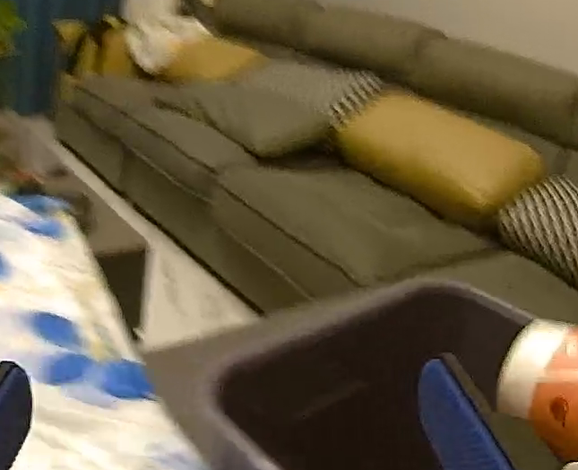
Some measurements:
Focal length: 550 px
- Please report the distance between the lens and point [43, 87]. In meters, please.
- 2.919 m.
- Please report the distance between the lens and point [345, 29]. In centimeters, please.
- 209.4 cm.
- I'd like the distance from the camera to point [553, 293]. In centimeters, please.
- 115.7 cm.
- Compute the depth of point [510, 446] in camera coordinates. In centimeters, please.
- 8.5 cm.
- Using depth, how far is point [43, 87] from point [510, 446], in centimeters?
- 332.4 cm.
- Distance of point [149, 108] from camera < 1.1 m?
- No.
